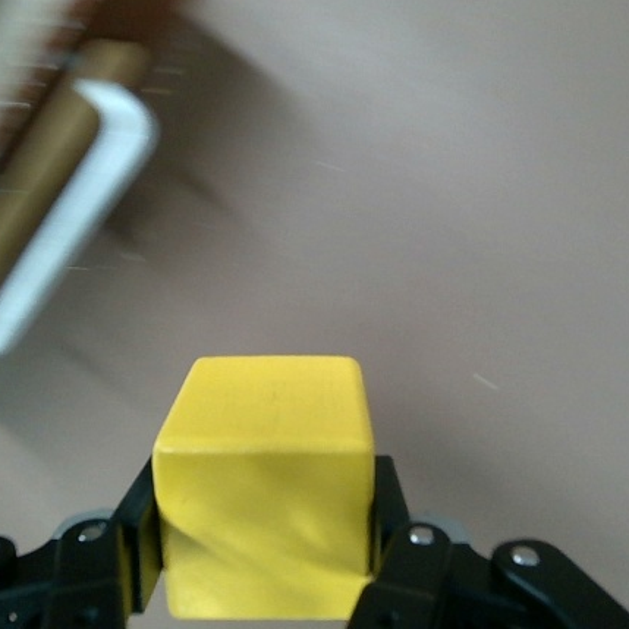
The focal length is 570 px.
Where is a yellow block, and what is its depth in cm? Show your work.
Position in the image: (266, 444)
Edges: (154, 487), (373, 487)
Span in pixels = 373 - 154 = 219 px
Real span ≈ 5.0 cm
Depth = focal length · real span / span in pixels = 570 · 5.0 / 219 = 13.0 cm
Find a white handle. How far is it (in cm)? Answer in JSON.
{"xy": [128, 134], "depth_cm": 27.1}
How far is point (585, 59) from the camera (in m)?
0.37
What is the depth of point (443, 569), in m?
0.10
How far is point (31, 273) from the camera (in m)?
0.28
